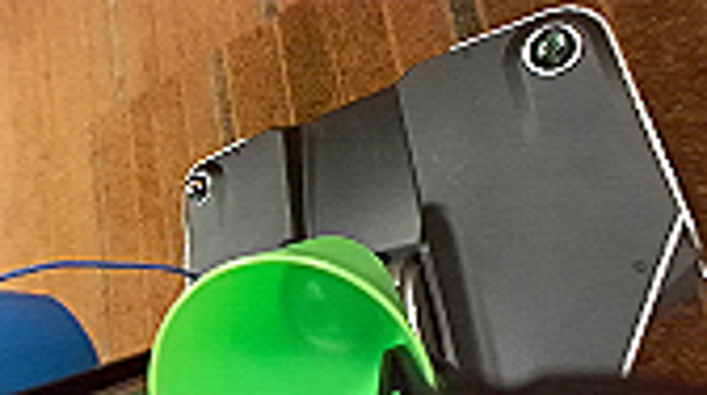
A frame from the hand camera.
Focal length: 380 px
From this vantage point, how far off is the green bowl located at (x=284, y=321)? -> 173 mm
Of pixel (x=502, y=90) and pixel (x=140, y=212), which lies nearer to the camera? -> pixel (x=502, y=90)
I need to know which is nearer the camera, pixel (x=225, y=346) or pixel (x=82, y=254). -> pixel (x=225, y=346)
